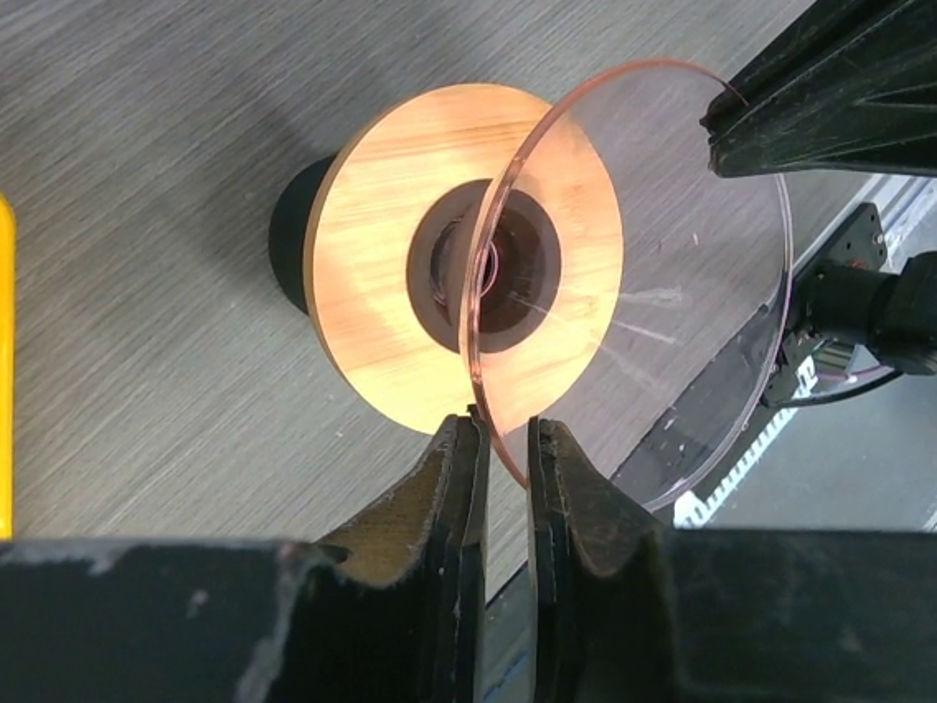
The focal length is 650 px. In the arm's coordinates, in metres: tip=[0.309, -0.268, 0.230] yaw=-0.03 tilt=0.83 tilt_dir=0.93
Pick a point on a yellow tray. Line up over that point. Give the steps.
Yellow tray: pixel (2, 228)
Going straight down, the gripper lands at: (388, 363)
Offset right in the image ≈ -0.101 m
Offset up in the image ≈ 0.043 m
Image right, in the arm's axes = (cos(yaw), sin(yaw)) = (cos(-0.03), sin(-0.03)) = (1.000, -0.030)
Image up, in the arm's axes = (-sin(yaw), cos(yaw)) = (0.030, 1.000)
Move = offset right × image right + offset up × image up = -0.101 × (1.000, -0.030) + 0.043 × (0.030, 1.000) = (-0.100, 0.046) m
New position = tip + move = (0.309, -0.268) + (-0.100, 0.046) = (0.209, -0.222) m
Distance to move = √((-0.100)² + 0.046²) = 0.110 m
Lined up to begin with (within 0.02 m)? 0.110 ≥ 0.02, so no
